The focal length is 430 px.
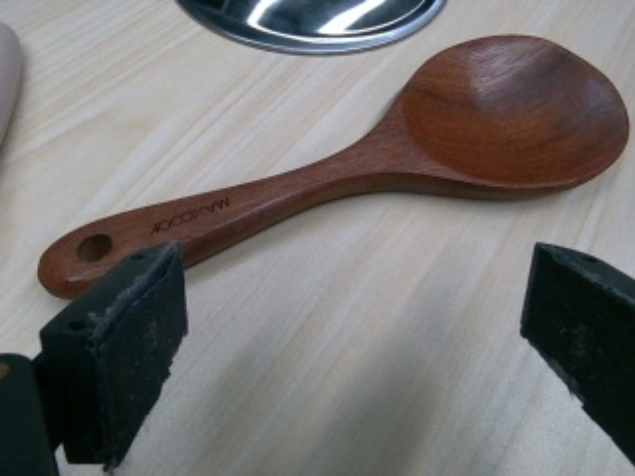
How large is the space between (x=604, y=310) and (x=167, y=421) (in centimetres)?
10.6

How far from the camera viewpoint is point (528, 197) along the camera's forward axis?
0.526ft

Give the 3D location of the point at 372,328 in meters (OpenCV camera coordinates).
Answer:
(0.017, 0.028, 0.133)

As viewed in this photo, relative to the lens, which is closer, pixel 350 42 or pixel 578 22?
pixel 350 42

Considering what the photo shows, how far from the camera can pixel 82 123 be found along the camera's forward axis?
166 millimetres

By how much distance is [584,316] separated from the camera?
0.073 meters

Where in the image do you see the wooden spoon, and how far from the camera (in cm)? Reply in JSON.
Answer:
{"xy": [374, 159], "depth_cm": 14.7}

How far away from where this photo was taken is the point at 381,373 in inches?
4.97

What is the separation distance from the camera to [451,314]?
0.136 meters

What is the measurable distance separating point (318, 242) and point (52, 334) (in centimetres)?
9.4

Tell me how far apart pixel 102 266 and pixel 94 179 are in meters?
0.045

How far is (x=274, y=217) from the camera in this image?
141 millimetres

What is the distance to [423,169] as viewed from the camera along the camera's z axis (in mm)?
146

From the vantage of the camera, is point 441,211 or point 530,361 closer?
point 530,361

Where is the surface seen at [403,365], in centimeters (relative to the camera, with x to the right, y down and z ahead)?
(2.6, 3.8, 12.8)

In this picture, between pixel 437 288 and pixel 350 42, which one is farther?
pixel 350 42

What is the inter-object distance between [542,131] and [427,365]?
0.100 m

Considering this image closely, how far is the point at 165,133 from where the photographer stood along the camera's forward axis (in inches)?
6.52
